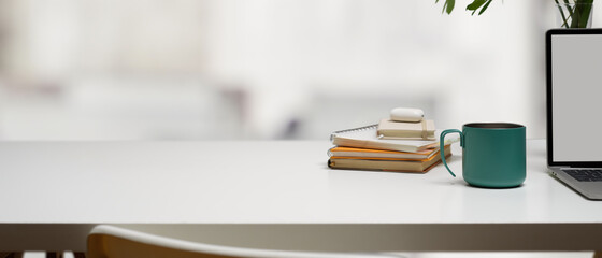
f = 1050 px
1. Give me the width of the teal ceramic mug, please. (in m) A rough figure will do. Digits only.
0.1
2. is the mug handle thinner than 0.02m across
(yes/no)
No
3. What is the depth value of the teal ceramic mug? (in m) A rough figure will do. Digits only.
1.3
